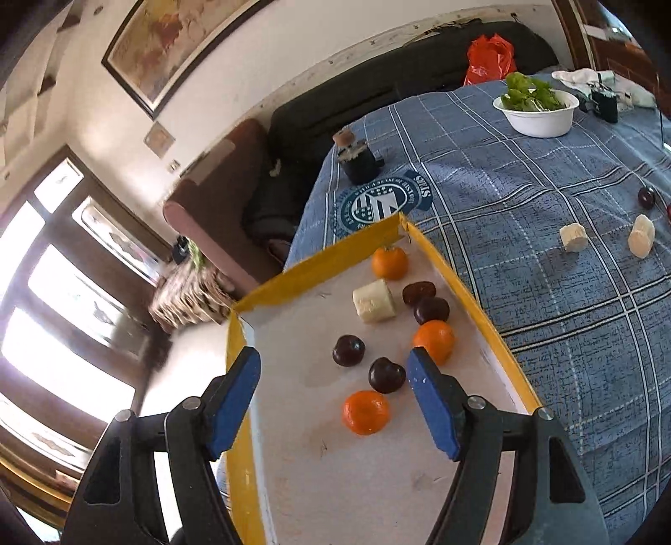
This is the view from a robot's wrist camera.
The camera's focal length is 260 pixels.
At what distance from the camera does pixel 145,344 appear?
around 2278 millimetres
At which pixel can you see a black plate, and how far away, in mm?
There isn't a black plate in this view.
Compute the depth of the yellow-rimmed tray at 470,304 in camera coordinates.
around 170 millimetres
Let me check the distance from pixel 379,207 to pixel 274,438.
around 314 millimetres
dist the plum at 386,375 to pixel 522,286?
around 143 millimetres
Locate the dark corked jar with one point.
357,159
